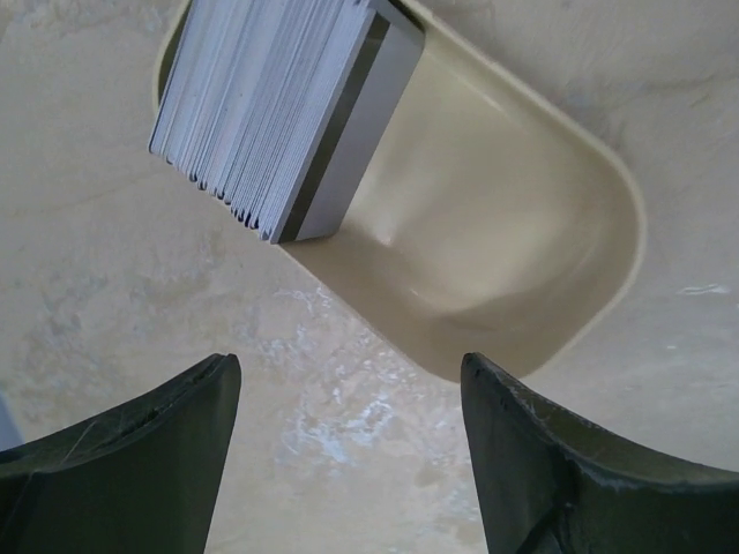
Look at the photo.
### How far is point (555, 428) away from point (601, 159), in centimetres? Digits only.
14.0

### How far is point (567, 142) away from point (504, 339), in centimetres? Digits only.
8.5

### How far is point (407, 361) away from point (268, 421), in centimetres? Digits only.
8.9

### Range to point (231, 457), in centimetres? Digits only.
28.4

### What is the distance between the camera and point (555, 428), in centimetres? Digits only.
8.8

